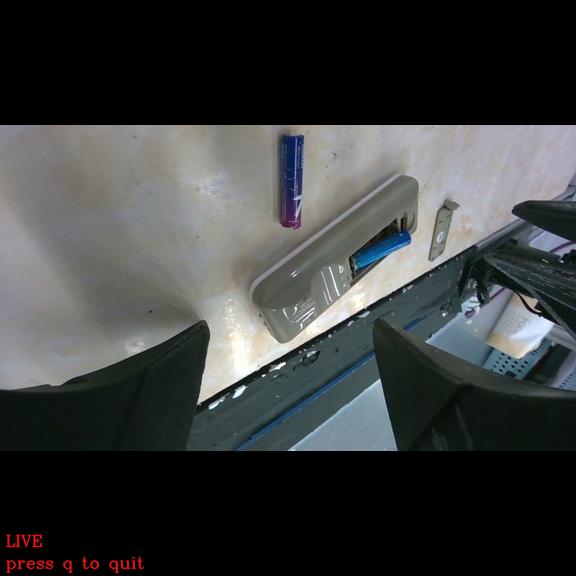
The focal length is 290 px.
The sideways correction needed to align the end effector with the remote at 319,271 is 0.015 m to the right.
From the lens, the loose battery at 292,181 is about 0.138 m away.
